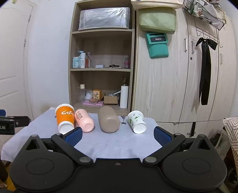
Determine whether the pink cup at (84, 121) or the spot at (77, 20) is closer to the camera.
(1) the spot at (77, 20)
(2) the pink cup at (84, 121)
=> 2
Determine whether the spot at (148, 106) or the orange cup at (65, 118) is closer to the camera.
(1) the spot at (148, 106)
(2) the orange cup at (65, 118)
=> 2
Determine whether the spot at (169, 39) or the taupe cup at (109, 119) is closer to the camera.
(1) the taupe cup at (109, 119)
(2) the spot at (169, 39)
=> 1
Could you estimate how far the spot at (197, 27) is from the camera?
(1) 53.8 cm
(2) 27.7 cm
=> 1
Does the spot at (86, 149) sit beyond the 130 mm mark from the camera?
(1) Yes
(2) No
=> 1
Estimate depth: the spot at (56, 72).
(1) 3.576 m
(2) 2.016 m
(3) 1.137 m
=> 3
